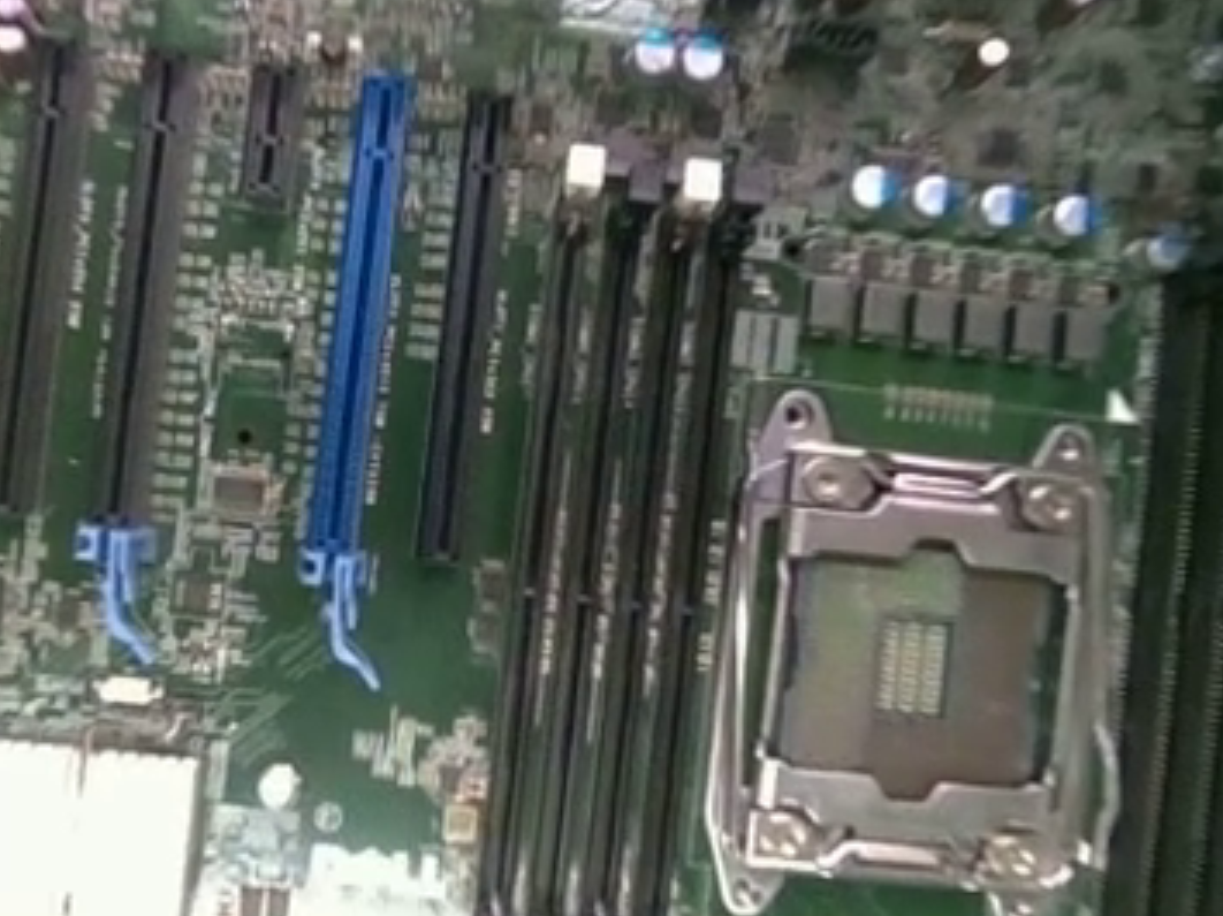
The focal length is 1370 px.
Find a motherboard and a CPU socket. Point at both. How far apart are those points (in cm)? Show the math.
Motherboard: pixel (651, 416), depth ≈ 26.4 cm
CPU socket: pixel (910, 655), depth ≈ 26.8 cm
Difference across the image ≈ 7.0 cm
Depth difference = 26.8 − 26.4 = 0.4 cm
Straight-line distance = √(difference across the image² + depth difference²) = √(7.0² + 0.4²) = 7.0 cm
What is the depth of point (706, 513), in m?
0.27
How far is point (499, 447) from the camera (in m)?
0.27
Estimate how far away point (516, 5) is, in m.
0.27
